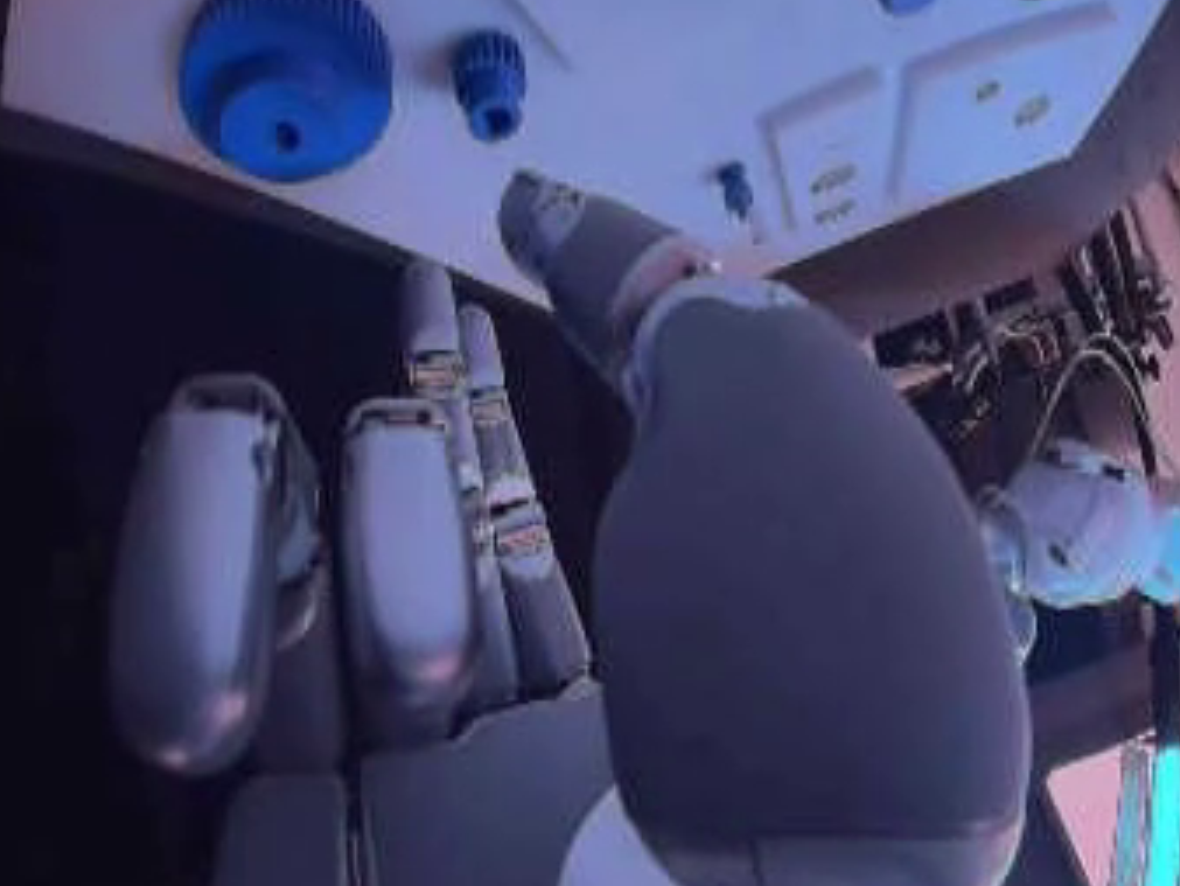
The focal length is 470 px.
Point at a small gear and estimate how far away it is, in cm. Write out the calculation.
Location: (491, 82)
Edge pixels: (490, 33), (490, 141)
Size in the image = 141 − 33 = 108 px
Actual size ≈ 2.6 cm
Depth = focal length × actual size / size in the image = 470 × 2.6 / 108 = 11.3 cm
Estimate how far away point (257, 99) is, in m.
0.087
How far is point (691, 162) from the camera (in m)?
0.194
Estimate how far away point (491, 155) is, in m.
0.163
